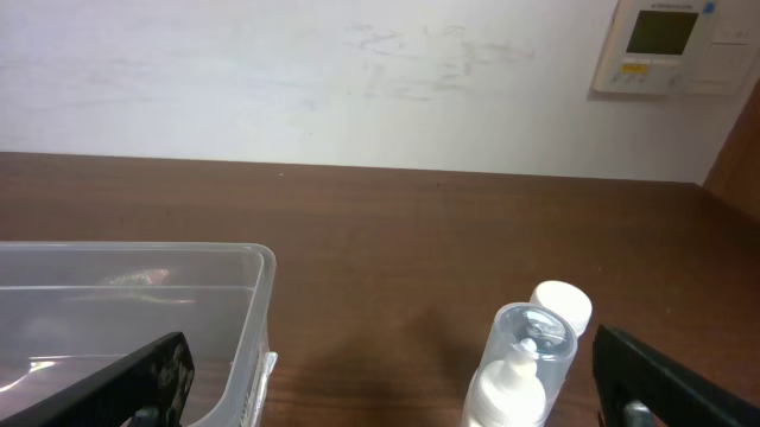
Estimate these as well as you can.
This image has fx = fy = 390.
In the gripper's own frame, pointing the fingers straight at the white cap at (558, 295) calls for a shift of 9.8cm right and 5.6cm down.
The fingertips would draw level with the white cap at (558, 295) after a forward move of 9.9cm.
